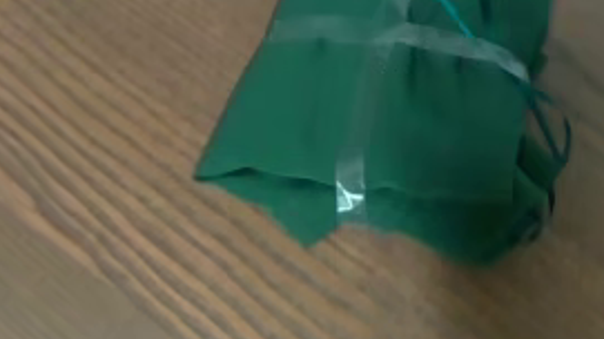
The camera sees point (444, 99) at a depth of 305 mm.
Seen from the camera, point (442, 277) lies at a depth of 327 mm.
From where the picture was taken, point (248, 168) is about 317 mm away.
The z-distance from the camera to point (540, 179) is 312 mm.
